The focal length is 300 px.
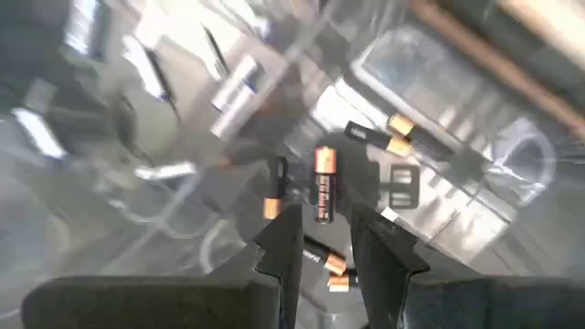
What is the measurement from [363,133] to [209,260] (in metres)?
0.144

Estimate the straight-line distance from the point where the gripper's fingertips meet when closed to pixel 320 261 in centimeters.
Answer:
10.5

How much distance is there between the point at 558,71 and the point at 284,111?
0.169 m

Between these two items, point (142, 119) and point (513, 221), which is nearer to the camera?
point (513, 221)

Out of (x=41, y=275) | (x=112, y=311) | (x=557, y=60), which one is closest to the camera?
(x=112, y=311)

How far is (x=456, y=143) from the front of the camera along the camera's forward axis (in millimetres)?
189

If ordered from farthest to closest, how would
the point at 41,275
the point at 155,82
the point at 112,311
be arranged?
the point at 41,275 → the point at 155,82 → the point at 112,311

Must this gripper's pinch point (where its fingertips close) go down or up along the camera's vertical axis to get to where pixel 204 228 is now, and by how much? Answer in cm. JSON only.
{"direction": "down", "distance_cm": 2.6}

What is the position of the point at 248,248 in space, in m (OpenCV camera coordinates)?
(-0.011, 0.020, 0.072)

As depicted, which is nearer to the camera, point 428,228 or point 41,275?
point 428,228

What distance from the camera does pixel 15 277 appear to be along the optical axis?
247 millimetres

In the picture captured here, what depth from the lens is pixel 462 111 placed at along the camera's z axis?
0.187 meters

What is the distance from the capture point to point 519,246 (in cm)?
18.8

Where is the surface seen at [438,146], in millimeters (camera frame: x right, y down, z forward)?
(91, -13, 188)

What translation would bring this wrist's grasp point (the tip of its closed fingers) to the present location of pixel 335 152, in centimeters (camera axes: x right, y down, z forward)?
(1.7, -2.9, 9.1)

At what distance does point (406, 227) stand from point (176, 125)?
17.6cm

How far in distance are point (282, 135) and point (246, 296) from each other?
174mm

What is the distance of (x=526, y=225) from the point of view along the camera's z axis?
186 millimetres

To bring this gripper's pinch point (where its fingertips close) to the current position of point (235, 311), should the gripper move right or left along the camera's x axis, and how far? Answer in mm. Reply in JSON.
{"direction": "left", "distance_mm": 18}

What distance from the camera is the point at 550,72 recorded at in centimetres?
17.7

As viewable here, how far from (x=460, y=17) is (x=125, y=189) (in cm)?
26.2

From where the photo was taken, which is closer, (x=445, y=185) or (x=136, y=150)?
(x=445, y=185)

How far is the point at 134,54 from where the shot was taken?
0.709 ft

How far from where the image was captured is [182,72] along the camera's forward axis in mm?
213

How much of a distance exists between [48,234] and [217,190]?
15.3cm

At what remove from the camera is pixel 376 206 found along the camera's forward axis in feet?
0.653

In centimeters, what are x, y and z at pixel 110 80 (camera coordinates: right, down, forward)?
(-14.0, -6.5, 22.2)
